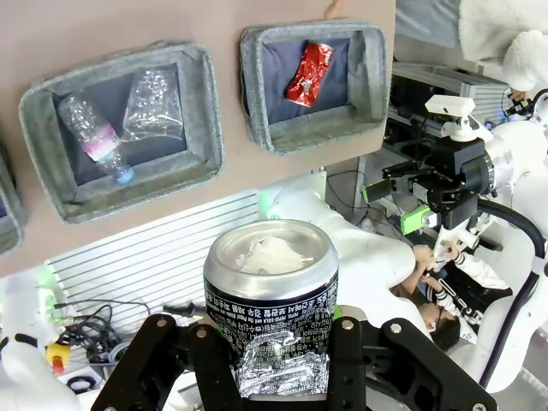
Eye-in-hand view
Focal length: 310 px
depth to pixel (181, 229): 775 millimetres
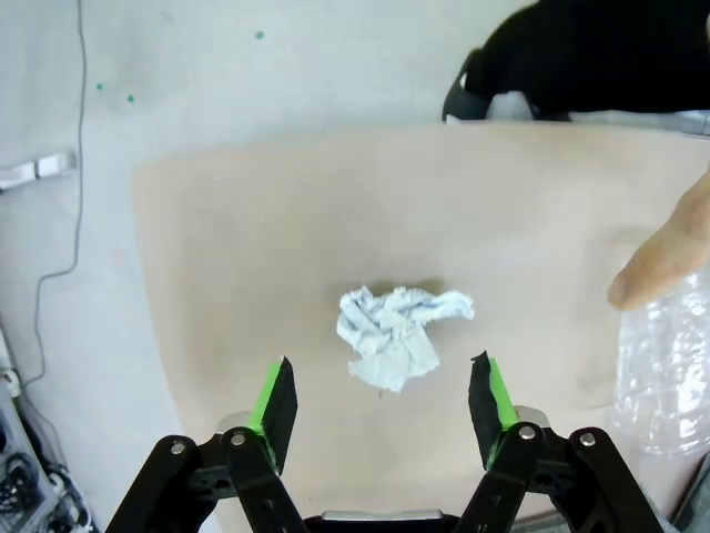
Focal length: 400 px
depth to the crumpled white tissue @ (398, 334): 193 millimetres
